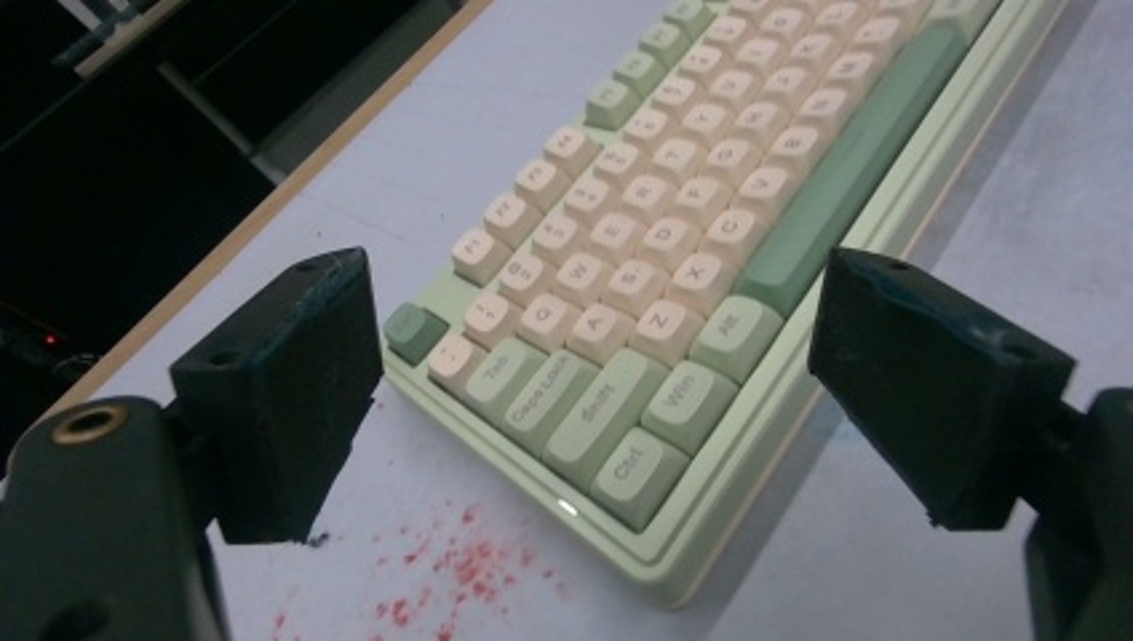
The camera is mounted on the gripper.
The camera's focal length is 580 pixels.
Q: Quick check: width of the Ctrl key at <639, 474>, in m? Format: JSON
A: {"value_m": 0.016}
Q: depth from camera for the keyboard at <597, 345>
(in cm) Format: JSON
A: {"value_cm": 17.3}
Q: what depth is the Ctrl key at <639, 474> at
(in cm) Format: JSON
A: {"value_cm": 14.4}
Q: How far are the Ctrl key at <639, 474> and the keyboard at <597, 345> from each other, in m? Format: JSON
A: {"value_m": 0.043}
